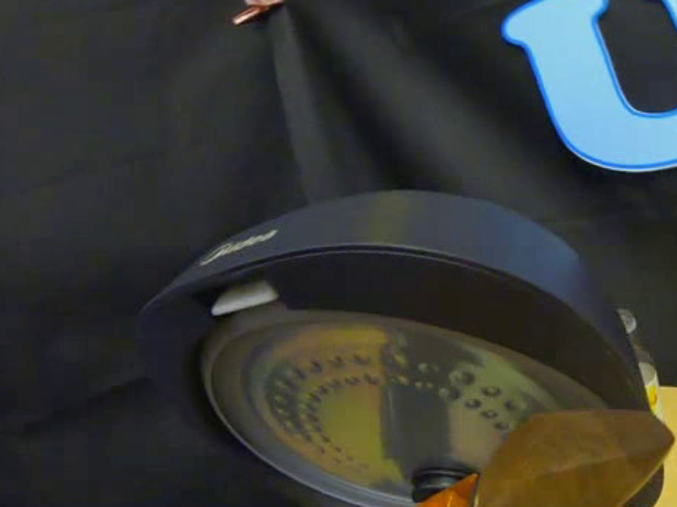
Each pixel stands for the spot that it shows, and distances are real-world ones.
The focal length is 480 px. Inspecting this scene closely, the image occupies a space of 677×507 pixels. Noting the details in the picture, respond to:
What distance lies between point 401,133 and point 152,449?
2.756ft

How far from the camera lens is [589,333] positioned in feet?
0.377

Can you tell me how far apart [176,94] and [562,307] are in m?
1.089

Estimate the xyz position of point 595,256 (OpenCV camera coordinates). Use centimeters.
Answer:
(36.5, 0.3, 59.8)

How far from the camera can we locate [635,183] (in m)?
0.525

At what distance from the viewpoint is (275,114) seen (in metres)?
1.047

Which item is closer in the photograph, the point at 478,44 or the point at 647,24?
the point at 647,24

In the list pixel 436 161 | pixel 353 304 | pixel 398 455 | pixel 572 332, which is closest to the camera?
pixel 572 332

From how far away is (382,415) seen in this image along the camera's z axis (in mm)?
192

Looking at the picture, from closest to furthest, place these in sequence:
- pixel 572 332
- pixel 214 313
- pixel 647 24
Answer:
1. pixel 572 332
2. pixel 214 313
3. pixel 647 24

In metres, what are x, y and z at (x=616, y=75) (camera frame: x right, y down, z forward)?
(0.347, -0.282, 0.504)

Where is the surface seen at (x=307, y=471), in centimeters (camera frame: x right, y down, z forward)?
(-2.9, 14.7, 26.2)

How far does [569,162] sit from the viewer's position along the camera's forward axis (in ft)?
1.937

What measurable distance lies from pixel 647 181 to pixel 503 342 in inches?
21.35

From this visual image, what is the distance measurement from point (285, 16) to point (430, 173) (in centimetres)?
55.8

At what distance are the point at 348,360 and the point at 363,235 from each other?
0.215 feet

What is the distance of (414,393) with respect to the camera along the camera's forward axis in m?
0.175

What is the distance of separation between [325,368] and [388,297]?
0.219 feet

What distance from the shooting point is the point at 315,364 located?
185 mm

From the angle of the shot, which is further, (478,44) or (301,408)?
(478,44)

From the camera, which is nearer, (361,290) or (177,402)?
(361,290)

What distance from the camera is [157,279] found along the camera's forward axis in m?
0.924

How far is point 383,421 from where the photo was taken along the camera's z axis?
0.641 ft
